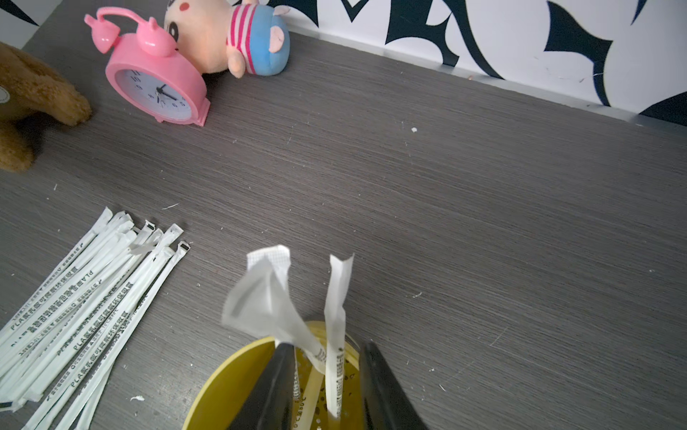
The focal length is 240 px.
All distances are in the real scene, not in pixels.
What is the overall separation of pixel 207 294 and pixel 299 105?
10.90 inches

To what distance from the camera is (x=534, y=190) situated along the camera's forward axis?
1.017 ft

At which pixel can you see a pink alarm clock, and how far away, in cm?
[156,89], 31.1 cm

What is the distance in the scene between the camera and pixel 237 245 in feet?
1.021

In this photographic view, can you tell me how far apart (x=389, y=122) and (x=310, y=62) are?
162 millimetres

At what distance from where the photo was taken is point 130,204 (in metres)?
0.338

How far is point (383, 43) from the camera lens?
0.391 meters

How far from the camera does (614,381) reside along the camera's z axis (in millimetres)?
247

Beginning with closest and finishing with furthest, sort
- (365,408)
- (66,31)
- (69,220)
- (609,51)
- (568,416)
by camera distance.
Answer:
(365,408), (568,416), (609,51), (69,220), (66,31)

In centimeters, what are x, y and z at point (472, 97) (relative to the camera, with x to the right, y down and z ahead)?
(21.0, -16.4, 35.5)

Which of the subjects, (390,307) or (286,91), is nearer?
(390,307)

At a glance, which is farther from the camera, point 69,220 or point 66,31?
point 66,31

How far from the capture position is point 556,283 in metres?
0.277

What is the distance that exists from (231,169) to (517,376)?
0.413 meters

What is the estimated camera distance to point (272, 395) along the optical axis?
0.205ft

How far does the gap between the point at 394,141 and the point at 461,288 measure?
0.651ft

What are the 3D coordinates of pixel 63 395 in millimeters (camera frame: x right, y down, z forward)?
(-305, 191, 274)

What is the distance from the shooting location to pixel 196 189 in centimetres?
33.7
